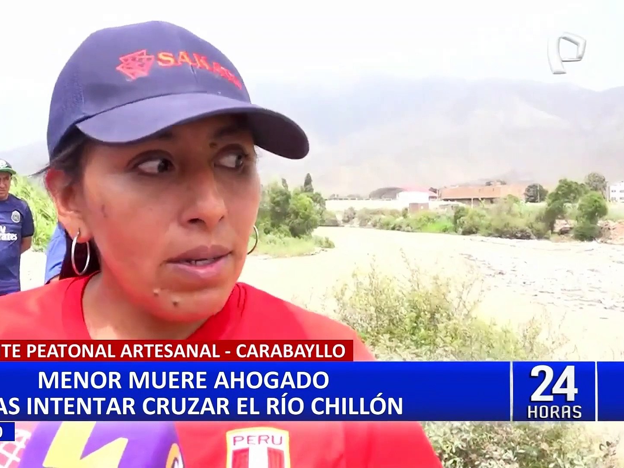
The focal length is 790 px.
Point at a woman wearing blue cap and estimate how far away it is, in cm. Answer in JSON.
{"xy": [162, 251], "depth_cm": 67.8}
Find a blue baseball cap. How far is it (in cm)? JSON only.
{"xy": [157, 91], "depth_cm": 63.4}
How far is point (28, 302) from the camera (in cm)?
72.6
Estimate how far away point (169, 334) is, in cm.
73.5
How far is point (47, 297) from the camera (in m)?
0.723
